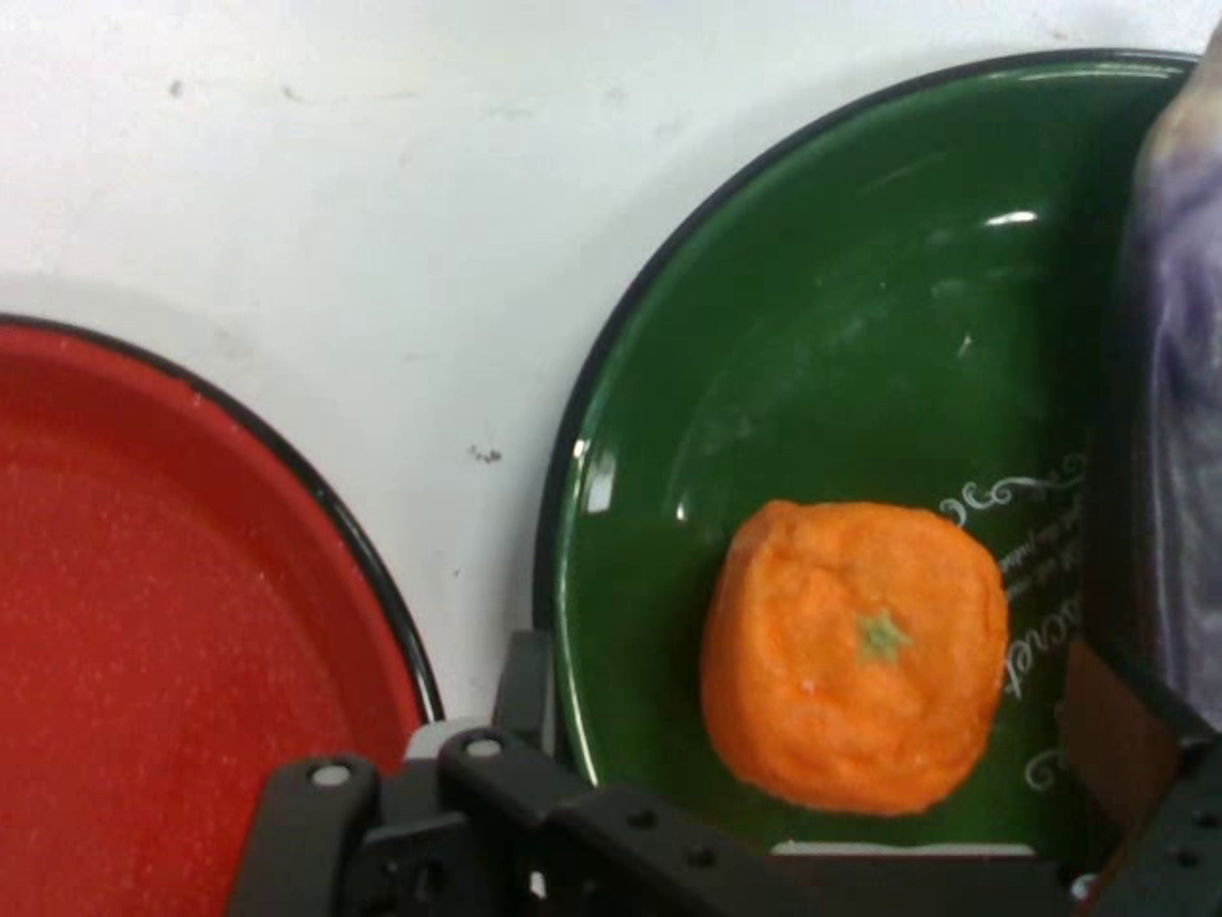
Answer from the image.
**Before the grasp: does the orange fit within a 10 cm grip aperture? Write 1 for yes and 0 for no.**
1

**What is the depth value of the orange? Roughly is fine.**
20 cm

